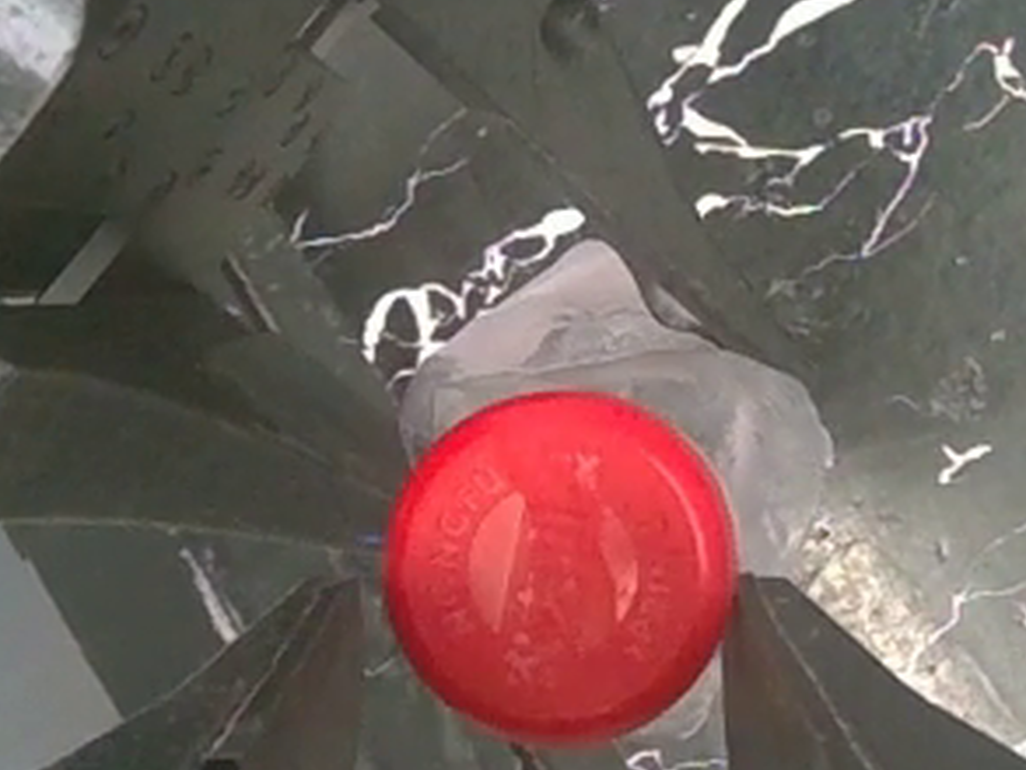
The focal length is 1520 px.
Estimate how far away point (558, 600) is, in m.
0.134
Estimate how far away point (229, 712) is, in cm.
10.4
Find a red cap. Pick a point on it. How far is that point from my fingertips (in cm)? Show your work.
Where the fingertips would meet: pixel (540, 602), depth ~ 14.9 cm
Red cap: pixel (562, 516), depth ~ 13.4 cm
Ahead = object depth - fingertip depth = 13.4 - 14.9 = -1.5 cm
Right of the fingertips ~ 0.2 cm
Down from the fingertips ~ -0.9 cm
Total distance = sqrt(ahead**2 + right**2 + down**2) = sqrt((-1.5)**2 + 0.2**2 + (-0.9)**2) = 1.8 cm
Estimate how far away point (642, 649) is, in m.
0.133
